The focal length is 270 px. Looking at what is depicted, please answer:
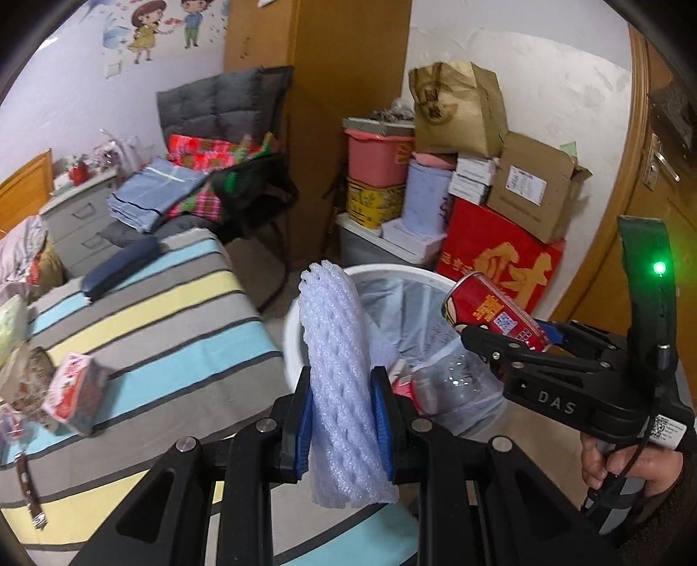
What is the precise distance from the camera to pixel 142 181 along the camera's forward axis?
0.578 metres

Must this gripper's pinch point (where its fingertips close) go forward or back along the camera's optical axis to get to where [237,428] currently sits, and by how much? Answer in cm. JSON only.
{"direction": "forward", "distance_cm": 4.0}

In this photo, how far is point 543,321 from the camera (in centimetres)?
16.5

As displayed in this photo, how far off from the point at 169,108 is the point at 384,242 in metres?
0.872

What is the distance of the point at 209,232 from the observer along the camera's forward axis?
1.243 ft

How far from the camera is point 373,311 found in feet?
1.155

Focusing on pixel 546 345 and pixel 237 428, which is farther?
pixel 237 428

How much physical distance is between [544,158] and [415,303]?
577mm

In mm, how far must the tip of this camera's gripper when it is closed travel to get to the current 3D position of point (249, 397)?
103

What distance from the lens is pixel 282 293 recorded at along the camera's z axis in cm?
104.3

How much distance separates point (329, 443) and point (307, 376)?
0.103 feet

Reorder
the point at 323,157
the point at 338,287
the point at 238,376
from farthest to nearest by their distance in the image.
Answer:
the point at 323,157, the point at 238,376, the point at 338,287

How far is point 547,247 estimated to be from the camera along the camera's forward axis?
1.919 feet

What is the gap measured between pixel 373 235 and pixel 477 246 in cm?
37.2

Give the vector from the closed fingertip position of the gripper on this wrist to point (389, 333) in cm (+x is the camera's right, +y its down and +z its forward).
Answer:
(6.2, 0.5, 24.3)

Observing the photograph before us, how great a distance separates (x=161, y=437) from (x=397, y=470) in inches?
7.39

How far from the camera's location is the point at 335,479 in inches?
3.05

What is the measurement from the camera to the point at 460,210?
75.5 cm

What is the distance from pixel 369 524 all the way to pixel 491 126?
0.852 meters

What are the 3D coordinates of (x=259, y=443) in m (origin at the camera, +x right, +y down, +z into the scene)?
(-0.025, 0.040, 0.067)

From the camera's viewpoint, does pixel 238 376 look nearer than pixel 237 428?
No

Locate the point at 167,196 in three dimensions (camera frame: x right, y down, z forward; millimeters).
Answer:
(-452, -275, 526)

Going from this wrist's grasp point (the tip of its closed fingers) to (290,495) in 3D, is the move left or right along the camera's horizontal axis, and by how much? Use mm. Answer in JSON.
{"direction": "left", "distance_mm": 35}

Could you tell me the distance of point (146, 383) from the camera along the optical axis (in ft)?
0.598

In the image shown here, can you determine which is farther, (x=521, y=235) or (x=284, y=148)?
(x=284, y=148)

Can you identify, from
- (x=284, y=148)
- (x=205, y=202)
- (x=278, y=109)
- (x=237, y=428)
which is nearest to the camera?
(x=237, y=428)

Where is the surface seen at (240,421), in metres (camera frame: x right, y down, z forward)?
(-0.078, 0.086, 0.175)
